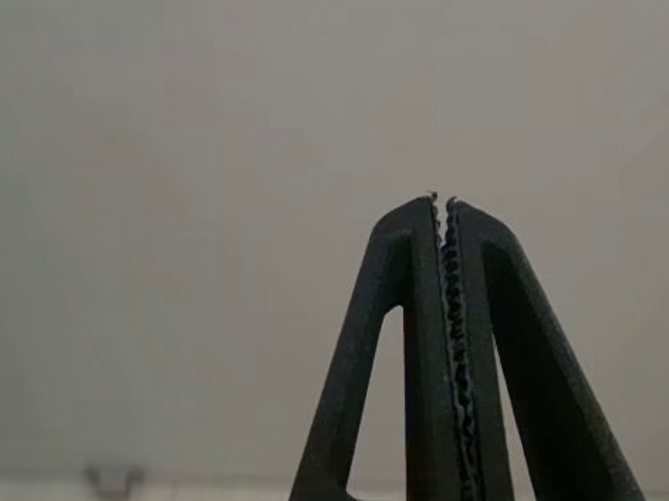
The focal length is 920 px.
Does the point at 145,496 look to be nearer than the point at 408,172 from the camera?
No

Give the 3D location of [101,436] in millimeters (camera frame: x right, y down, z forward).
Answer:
(-195, 157, 769)

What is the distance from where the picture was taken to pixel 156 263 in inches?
21.71

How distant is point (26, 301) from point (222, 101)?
0.239m

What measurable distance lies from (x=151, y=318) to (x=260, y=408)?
5.59 inches

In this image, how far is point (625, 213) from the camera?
491 millimetres

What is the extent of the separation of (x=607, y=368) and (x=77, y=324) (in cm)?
36.3

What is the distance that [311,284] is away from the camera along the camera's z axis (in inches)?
22.15

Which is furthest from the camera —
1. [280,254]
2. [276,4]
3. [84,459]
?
[84,459]

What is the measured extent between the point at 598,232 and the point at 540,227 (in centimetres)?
3.2

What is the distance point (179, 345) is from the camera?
63.2cm

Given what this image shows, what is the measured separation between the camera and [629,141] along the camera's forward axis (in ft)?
1.463

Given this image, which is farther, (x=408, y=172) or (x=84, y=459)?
(x=84, y=459)

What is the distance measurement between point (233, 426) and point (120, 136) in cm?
34.0

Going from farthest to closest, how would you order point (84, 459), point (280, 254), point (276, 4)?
point (84, 459), point (280, 254), point (276, 4)

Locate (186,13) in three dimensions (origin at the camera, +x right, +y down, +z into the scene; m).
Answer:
(-0.063, -0.102, 0.398)

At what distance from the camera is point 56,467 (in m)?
0.828

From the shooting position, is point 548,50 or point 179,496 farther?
point 179,496

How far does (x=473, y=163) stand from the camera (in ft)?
1.528

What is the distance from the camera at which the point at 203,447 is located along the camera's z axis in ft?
2.539

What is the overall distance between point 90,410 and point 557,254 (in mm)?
400

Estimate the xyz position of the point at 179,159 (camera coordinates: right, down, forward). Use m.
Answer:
(-0.079, -0.046, 0.475)

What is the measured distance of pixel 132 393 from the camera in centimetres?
69.8
